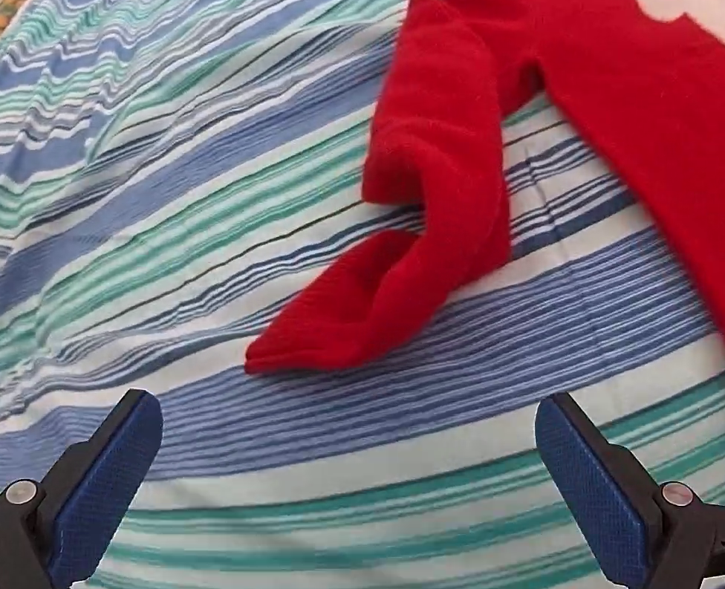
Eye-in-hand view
1. What's the z-distance of the surface at column 698, row 420 from the camera?
118 mm, roughly.
2. which of the surface at column 113, row 249 and the surface at column 492, row 24 does the camera see from farther away
The surface at column 113, row 249 lies farther out.
3. What's the depth to the surface at column 707, row 99?
Maybe 155 mm.
